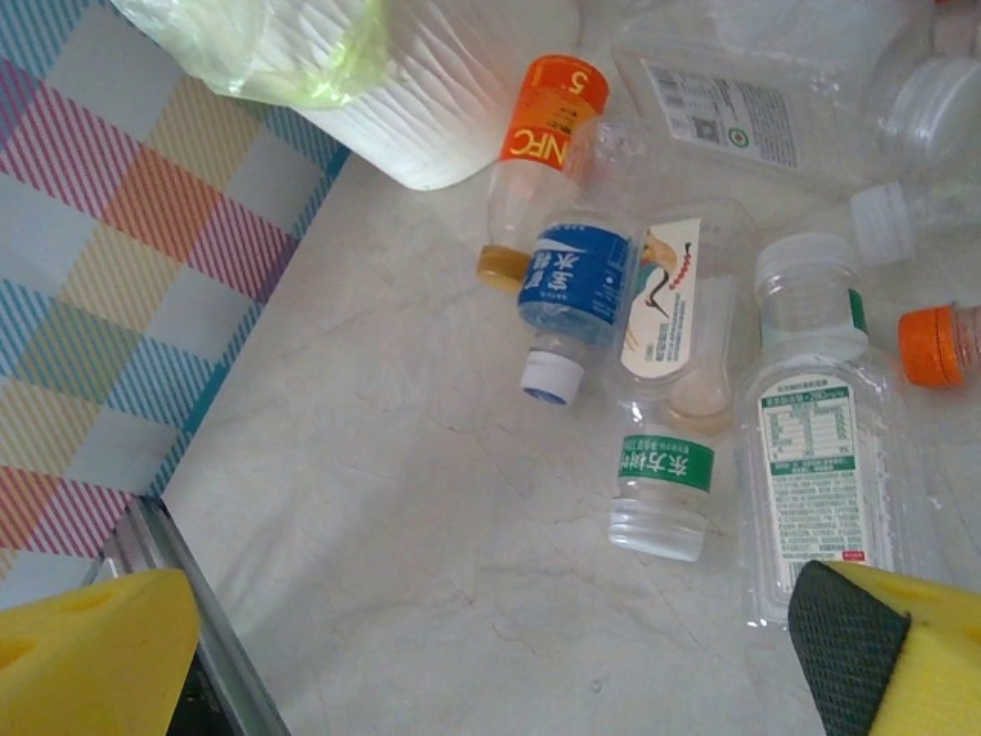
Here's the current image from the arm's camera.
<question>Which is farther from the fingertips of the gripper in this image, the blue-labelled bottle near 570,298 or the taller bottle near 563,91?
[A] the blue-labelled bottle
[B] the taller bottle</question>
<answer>[B] the taller bottle</answer>
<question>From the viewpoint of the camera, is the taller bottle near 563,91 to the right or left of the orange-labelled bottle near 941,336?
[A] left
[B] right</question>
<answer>[A] left</answer>
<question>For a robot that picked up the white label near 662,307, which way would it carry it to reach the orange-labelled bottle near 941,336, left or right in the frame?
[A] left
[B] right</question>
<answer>[B] right</answer>
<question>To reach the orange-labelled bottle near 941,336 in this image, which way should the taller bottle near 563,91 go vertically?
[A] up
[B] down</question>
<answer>[B] down</answer>
